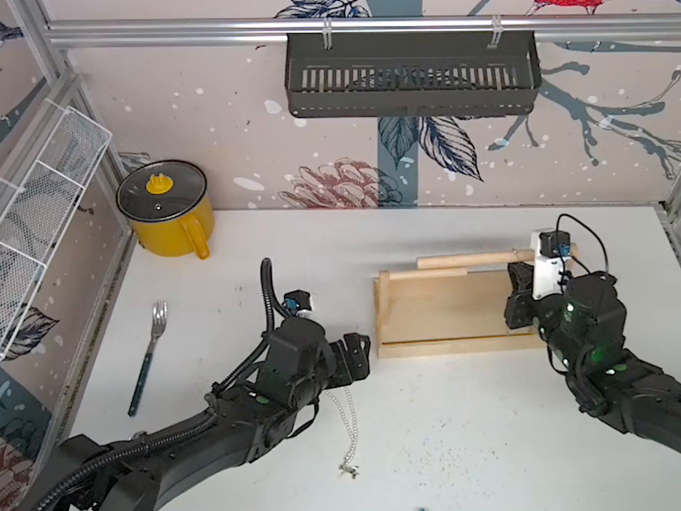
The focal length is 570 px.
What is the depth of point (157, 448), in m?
0.51
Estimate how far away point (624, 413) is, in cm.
62.2
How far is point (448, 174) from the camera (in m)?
1.22
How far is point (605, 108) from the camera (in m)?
1.09
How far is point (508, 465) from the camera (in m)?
0.89
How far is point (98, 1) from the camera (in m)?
0.92
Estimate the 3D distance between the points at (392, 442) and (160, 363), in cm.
42.8
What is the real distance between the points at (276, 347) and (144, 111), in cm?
64.8
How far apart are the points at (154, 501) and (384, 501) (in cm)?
47.3
